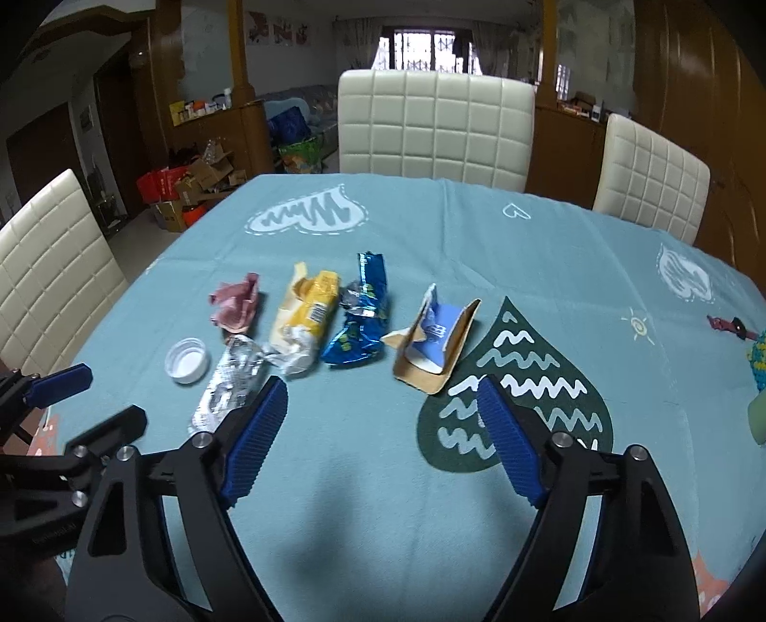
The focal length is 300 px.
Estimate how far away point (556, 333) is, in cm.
22.0
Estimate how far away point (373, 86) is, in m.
0.457
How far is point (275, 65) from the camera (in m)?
2.664
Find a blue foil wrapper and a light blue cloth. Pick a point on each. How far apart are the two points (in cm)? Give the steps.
Blue foil wrapper: at (357, 342), depth ≈ 20.4 cm
Light blue cloth: at (349, 527), depth ≈ 12.7 cm
Difference in the image plane ≈ 9.6 cm
Depth difference = 20.4 - 12.7 = 7.7 cm
Total distance = sqrt(difference in the image plane^2 + depth difference^2) = sqrt(9.6^2 + 7.7^2) = 12.3 cm
